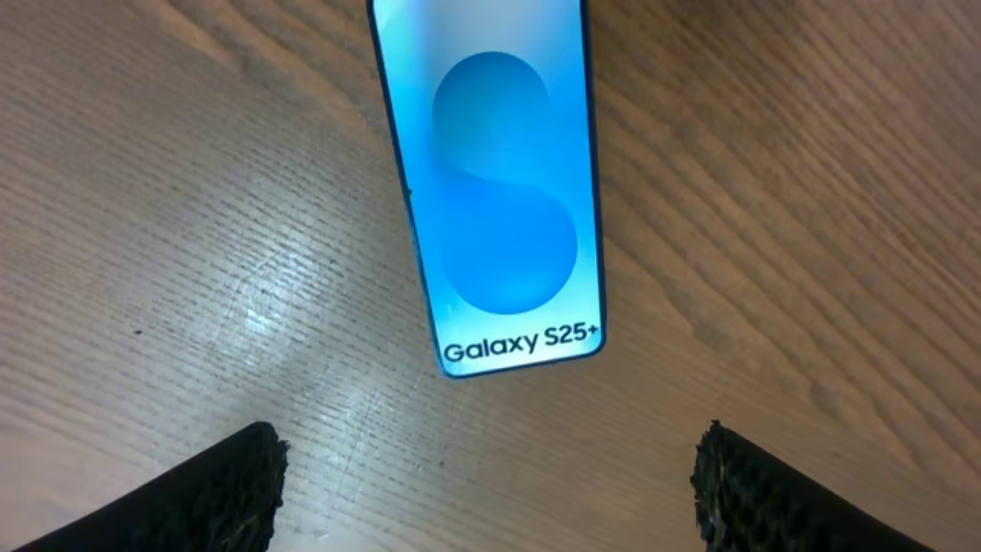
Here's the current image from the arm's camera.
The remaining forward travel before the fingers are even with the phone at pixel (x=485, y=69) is 11.9 cm.
